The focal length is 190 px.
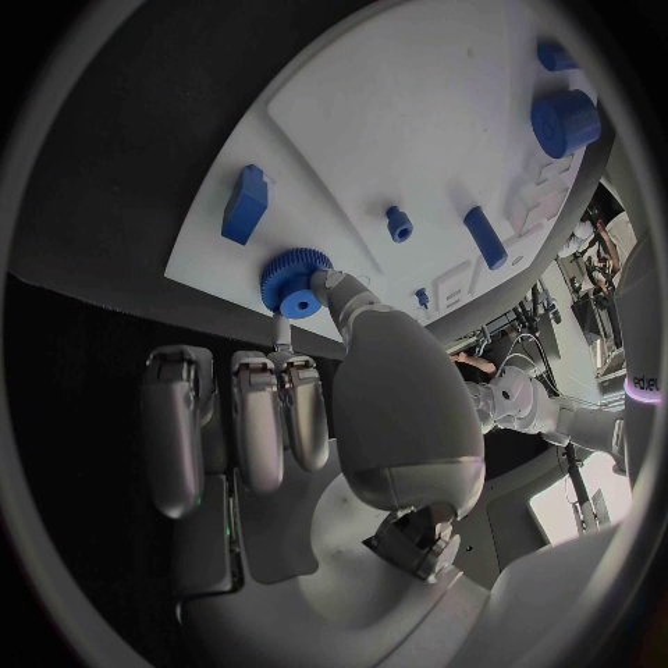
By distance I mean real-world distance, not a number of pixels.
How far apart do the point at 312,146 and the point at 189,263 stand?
100 mm

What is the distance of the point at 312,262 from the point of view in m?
0.122

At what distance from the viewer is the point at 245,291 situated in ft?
0.474

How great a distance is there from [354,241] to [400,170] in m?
0.058

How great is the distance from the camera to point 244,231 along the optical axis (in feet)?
0.238

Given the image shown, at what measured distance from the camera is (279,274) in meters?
0.121

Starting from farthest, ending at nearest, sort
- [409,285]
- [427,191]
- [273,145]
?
[409,285] > [427,191] > [273,145]

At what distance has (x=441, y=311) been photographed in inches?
11.25

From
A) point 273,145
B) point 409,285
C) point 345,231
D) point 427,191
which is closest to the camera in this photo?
point 273,145

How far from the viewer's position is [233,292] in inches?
5.55

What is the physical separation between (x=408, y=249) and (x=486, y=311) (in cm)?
50.3

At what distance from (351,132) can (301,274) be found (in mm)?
81

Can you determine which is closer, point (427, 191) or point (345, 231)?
point (427, 191)

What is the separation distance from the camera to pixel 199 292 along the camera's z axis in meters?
0.135

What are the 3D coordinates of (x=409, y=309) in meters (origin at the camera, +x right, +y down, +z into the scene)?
(0.119, -0.028, 0.264)

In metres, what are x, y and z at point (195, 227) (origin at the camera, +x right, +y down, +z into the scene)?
(-0.078, -0.049, 0.085)

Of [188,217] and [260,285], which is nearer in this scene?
[188,217]

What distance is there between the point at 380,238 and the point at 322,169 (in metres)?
0.060

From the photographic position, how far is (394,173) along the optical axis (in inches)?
3.06

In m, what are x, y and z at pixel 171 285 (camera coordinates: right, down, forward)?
(-0.128, -0.031, 0.117)

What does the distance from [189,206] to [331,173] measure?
0.264ft

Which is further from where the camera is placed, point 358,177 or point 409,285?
point 409,285

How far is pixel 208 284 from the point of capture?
0.123m
